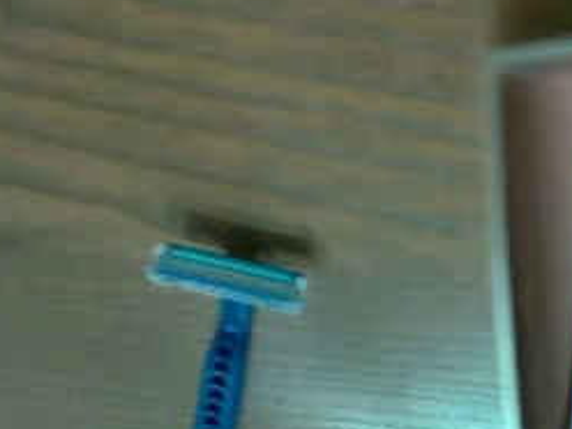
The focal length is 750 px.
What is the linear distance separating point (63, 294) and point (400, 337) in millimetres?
105

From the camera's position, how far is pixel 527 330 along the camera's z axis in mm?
208

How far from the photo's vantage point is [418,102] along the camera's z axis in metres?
0.212

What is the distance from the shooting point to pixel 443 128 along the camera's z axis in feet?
0.692

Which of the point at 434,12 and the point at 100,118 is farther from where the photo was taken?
the point at 100,118

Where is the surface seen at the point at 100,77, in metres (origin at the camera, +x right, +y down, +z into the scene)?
(-0.051, -0.039, 0.238)

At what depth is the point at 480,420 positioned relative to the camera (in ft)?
0.715

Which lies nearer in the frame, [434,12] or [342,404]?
[434,12]

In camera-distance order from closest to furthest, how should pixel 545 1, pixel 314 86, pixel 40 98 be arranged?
pixel 545 1 → pixel 314 86 → pixel 40 98

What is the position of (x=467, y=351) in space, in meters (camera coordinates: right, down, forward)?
(0.054, 0.041, 0.217)

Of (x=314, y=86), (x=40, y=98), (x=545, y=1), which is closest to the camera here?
(x=545, y=1)

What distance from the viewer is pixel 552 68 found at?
0.648ft

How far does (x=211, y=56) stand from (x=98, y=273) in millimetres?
75

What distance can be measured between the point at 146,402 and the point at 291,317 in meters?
0.056

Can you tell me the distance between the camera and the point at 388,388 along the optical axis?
22.5cm

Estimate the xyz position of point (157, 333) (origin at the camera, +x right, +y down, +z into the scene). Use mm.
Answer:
(-38, 37, 243)

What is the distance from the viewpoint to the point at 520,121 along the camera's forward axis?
20.3cm

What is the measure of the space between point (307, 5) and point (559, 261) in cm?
10.1

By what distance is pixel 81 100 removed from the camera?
0.789 ft

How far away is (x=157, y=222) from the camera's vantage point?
0.239m

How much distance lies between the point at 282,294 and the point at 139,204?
5.6 cm

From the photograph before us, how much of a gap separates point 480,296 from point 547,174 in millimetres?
41
